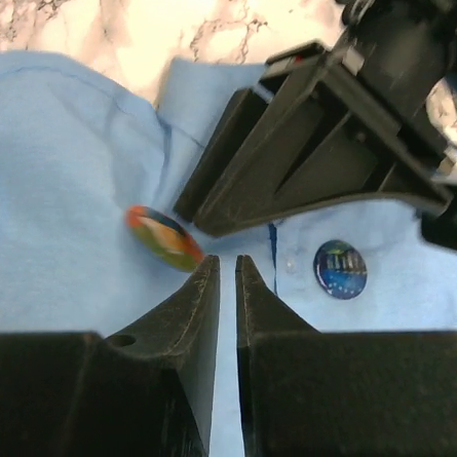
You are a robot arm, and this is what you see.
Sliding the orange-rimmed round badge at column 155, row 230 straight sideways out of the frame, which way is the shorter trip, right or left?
Left
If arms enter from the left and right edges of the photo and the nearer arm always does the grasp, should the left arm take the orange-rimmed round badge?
Yes
